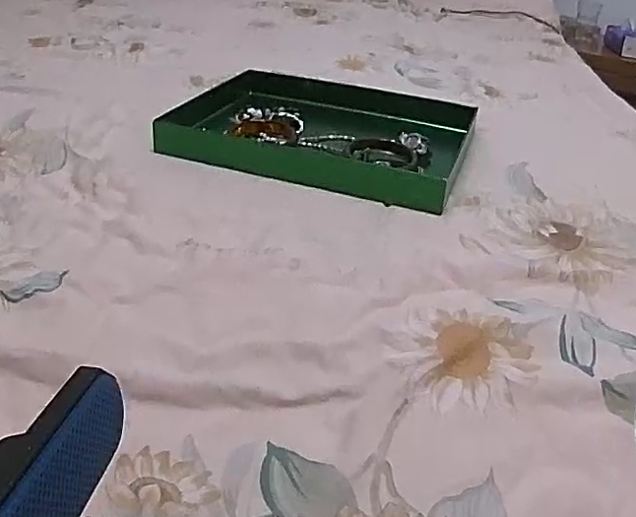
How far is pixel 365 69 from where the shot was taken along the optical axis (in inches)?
35.13

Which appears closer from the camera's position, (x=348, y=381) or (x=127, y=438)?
(x=127, y=438)

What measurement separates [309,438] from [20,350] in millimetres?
186

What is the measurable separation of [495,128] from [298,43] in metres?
0.44

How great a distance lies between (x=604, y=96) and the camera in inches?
35.60

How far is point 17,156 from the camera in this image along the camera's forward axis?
1.858ft

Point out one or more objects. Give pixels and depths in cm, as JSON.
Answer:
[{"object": "bed", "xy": [267, 311], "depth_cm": 39.9}]

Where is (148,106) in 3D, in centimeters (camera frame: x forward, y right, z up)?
(70.7, -21.0, 18.0)

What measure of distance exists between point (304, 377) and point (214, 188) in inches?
9.64

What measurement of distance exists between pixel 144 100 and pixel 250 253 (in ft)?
1.20

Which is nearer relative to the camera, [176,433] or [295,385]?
[176,433]

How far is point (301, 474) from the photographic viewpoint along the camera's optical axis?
29.5 cm

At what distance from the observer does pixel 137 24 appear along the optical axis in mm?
1086

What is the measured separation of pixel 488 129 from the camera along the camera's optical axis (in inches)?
27.39

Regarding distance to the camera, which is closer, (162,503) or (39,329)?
(162,503)

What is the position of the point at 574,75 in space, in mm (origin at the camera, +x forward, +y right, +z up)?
(1001, 465, 329)

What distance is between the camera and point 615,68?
5.151 ft

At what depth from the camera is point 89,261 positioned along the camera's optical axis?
0.43 m
